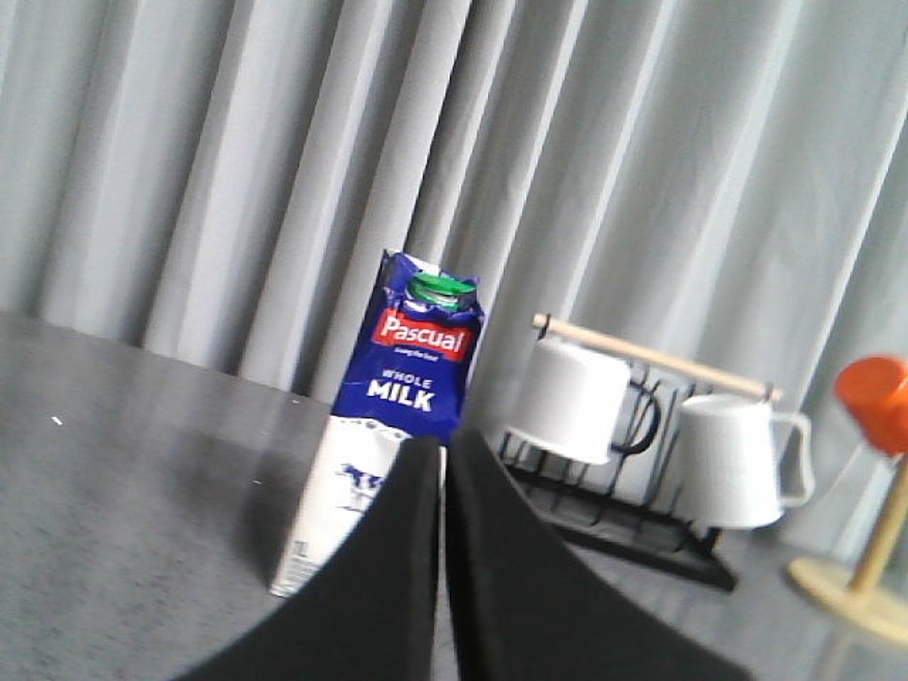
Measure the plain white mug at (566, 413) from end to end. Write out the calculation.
Real size ≈ 9.0 cm
Edges: (554, 451), (588, 349)
Size in pixels = √((588 - 554)² + (451 - 349)²) = 108 px
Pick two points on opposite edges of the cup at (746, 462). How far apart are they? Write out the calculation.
Real size ≈ 10.7 cm
Edges: (746, 399), (746, 527)
Size in pixels = 527 - 399 = 128 px
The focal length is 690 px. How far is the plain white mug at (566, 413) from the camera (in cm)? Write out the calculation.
Distance from the camera = focal length · real size / size in pixels = 690 · 9.0 / 108 = 57.5 cm
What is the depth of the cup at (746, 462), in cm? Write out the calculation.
Distance from the camera = focal length · real size / size in pixels = 690 · 10.7 / 128 = 57.7 cm
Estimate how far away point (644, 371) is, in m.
0.680
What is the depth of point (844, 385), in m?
0.714
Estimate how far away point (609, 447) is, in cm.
60.4
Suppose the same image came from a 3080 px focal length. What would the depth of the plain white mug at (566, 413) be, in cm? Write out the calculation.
Distance from the camera = focal length · real size / size in pixels = 3080 · 9.0 / 108 = 256.7 cm
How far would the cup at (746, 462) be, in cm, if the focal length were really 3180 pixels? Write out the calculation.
Distance from the camera = focal length · real size / size in pixels = 3180 · 10.7 / 128 = 265.8 cm
